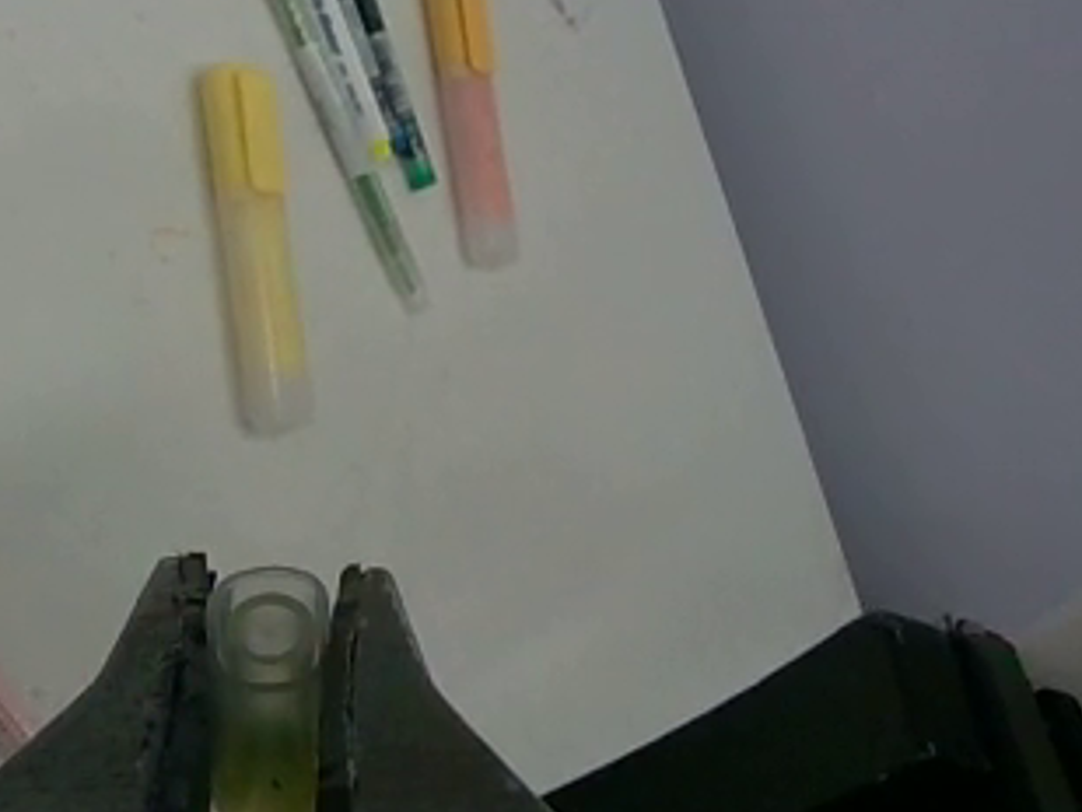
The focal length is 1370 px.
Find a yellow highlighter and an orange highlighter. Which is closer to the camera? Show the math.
Yellow highlighter: at (250, 246), depth ≈ 42.6 cm
Orange highlighter: at (463, 117), depth ≈ 52.4 cm
Comparison: 42.6 < 52.4
Answer: yellow highlighter
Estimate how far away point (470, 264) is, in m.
0.521
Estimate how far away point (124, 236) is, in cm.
40.5
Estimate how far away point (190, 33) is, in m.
0.442
